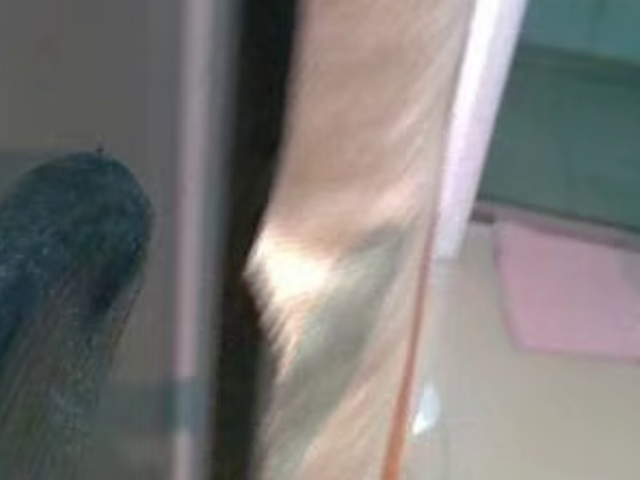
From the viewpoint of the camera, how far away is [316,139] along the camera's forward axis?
172 mm

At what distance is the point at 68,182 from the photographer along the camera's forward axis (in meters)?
0.089

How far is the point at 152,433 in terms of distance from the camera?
0.224m

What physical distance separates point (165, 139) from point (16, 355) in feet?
0.350

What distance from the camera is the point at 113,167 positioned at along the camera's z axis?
0.096m

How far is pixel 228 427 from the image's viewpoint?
214 mm

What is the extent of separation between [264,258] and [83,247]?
0.335 ft

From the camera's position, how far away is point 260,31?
154 millimetres

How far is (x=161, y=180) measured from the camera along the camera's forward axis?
17.5 cm

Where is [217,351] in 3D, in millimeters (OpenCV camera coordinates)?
(-23, 25, 200)

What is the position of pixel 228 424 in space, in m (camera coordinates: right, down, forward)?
(-0.022, 0.043, 0.214)

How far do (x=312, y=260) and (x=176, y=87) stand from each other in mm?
49

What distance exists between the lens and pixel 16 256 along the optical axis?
7.4cm

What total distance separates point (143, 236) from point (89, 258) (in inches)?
0.68

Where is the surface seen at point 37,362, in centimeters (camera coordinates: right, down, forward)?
(-2.2, 1.0, 7.1)

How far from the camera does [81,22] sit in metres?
0.157
